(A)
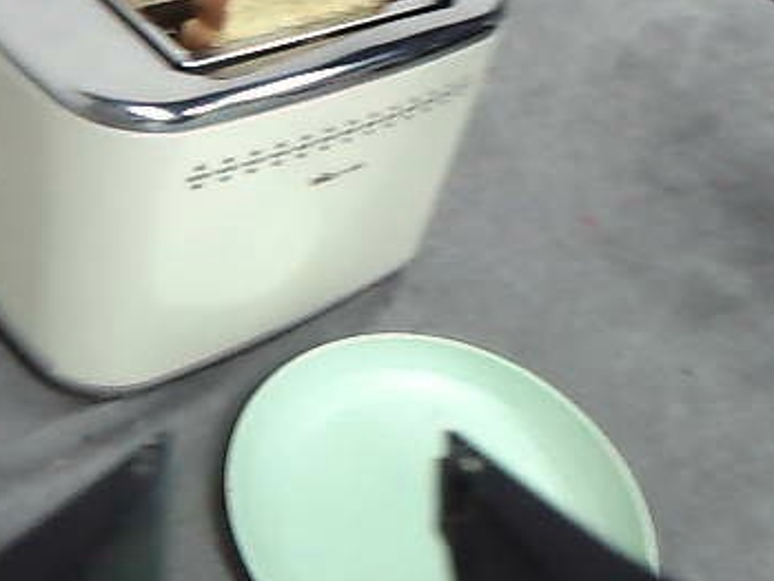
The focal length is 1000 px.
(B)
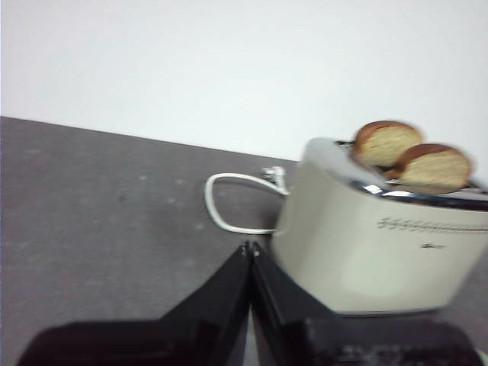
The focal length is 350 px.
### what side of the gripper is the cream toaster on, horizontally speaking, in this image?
Right.

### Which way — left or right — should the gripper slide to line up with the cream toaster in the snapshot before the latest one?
Left.

